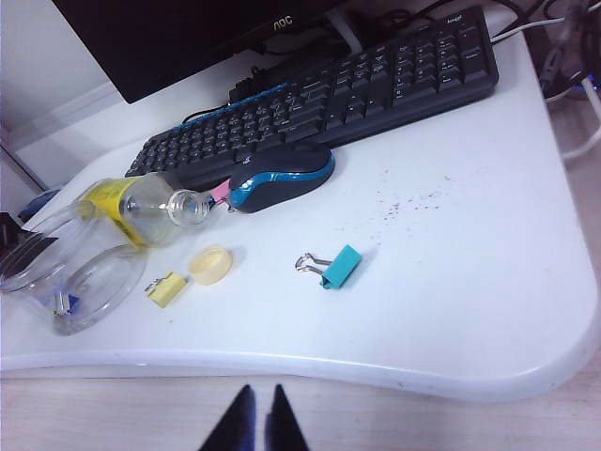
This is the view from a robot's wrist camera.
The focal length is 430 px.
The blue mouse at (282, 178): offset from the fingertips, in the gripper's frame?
1.5 centimetres left, 6.6 centimetres down, 24.9 centimetres forward

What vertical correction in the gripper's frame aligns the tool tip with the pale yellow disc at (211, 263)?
11.0 centimetres down

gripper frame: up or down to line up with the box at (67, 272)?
down

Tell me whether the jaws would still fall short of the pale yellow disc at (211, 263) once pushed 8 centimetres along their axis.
yes

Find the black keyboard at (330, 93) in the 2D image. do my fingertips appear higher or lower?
lower

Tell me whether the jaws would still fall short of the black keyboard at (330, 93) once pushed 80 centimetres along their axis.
no

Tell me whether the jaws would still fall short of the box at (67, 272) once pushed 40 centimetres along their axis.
no

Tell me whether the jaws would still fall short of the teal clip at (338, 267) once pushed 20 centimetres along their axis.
no

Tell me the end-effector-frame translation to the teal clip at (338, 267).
2.5 centimetres right, 6.8 centimetres down, 13.5 centimetres forward

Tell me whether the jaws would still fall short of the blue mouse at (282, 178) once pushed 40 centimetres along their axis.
no

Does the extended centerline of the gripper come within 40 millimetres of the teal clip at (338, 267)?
no

